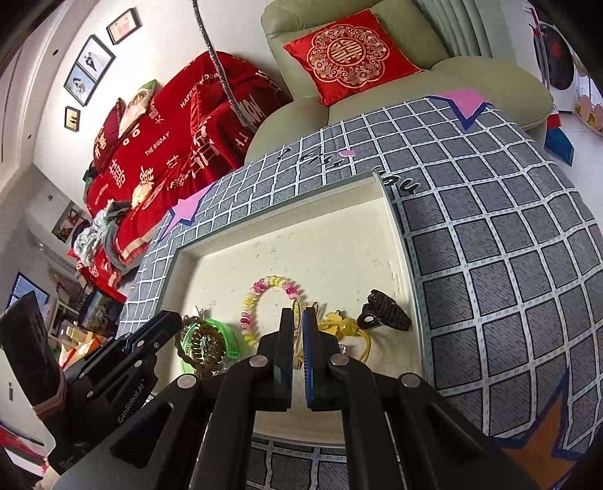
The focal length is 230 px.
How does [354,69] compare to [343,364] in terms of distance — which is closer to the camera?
[343,364]

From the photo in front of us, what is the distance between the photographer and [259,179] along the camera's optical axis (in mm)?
362

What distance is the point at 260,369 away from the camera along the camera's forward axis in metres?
0.07

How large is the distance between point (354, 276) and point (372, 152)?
0.571 feet

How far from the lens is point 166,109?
1159mm

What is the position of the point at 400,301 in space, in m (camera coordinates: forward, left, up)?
(0.155, -0.077, -0.032)

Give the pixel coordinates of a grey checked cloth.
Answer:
(509,245)

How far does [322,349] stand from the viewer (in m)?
0.08

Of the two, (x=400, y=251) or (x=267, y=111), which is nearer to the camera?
(x=400, y=251)

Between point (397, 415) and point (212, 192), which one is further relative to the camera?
point (212, 192)

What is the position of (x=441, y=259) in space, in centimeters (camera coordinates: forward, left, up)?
(15.5, -11.3, -0.2)

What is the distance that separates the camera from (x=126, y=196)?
1.66m

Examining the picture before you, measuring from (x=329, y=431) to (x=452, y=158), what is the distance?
283 mm

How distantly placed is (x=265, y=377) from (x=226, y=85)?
0.83 meters

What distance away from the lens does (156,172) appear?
147.3 centimetres

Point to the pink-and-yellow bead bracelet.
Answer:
(264, 298)

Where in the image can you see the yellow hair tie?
[348,332]

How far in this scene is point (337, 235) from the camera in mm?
218

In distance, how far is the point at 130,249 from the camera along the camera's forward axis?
1.36 meters

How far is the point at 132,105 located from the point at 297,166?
1764 millimetres
